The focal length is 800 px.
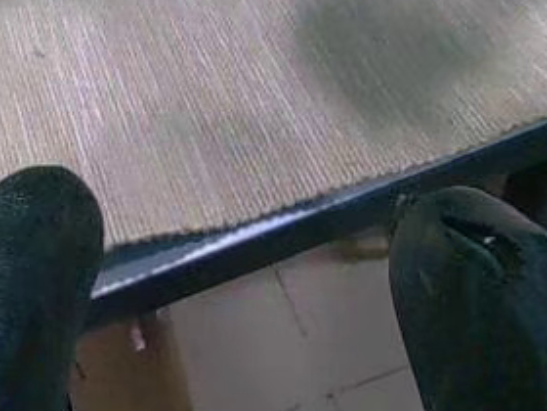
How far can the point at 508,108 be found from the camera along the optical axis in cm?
20.1

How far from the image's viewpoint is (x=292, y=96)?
201 millimetres

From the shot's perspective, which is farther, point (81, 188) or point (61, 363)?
point (81, 188)

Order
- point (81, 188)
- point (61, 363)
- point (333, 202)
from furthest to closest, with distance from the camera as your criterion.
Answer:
1. point (333, 202)
2. point (81, 188)
3. point (61, 363)

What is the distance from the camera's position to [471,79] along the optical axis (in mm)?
205

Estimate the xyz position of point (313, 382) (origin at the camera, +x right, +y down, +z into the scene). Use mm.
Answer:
(38, 184, 857)

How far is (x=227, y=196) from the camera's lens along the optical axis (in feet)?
0.612

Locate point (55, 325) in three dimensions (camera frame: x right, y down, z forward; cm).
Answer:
(-2.1, 1.2, 7.6)

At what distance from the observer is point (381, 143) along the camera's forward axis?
193 mm

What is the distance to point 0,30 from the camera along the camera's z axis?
0.218 meters

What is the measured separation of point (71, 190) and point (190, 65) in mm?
118

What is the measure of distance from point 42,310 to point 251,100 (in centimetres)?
13.5

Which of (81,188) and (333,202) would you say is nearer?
(81,188)

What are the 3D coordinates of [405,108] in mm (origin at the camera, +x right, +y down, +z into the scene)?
(32, -24, 199)

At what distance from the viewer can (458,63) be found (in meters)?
0.207

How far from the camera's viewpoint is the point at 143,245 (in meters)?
0.181

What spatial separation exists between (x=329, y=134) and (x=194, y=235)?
0.041m

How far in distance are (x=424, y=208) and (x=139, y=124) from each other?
0.380 ft

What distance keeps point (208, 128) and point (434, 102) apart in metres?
0.056

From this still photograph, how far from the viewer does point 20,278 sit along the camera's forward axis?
72mm

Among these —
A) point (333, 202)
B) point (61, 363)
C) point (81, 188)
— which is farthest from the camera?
point (333, 202)
